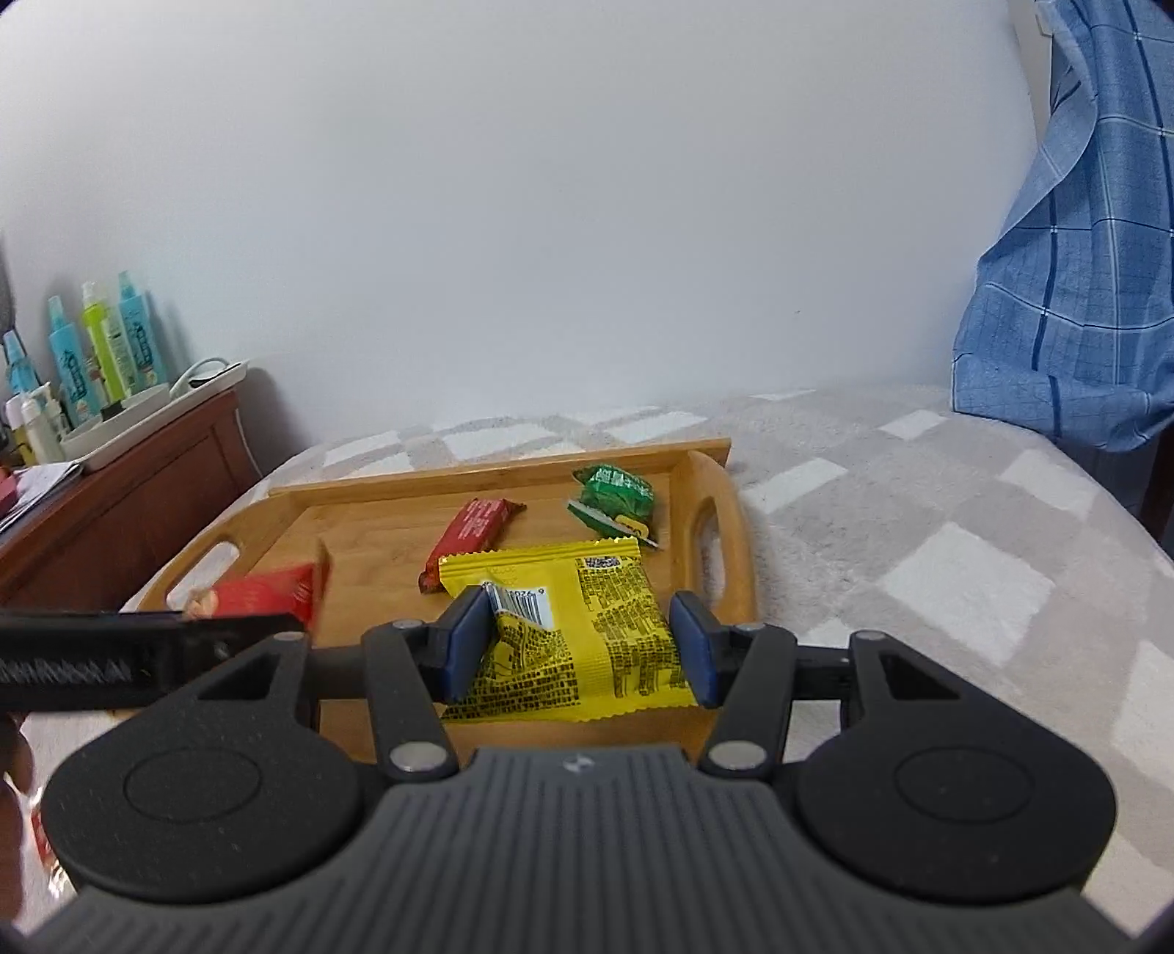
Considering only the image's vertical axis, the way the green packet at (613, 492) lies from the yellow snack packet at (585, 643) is up.
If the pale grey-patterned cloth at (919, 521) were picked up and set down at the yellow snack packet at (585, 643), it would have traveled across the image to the left.
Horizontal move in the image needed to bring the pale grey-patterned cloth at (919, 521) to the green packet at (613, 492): left.
